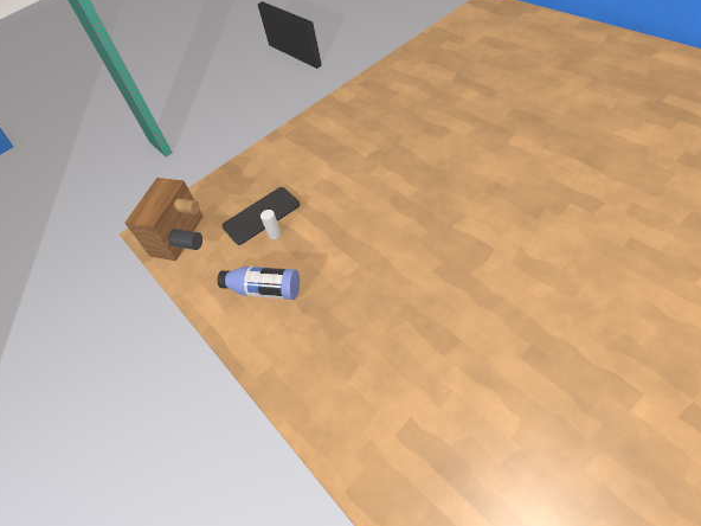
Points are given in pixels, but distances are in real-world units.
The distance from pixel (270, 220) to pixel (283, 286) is 6 inches.
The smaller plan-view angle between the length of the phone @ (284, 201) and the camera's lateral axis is 38°.
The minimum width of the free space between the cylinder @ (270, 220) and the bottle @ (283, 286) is 3 inches.
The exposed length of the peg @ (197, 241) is 2 inches.
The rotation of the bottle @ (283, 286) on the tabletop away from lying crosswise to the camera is 10°.
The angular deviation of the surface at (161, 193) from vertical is 90°.
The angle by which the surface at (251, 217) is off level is 0°.
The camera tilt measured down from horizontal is 52°.
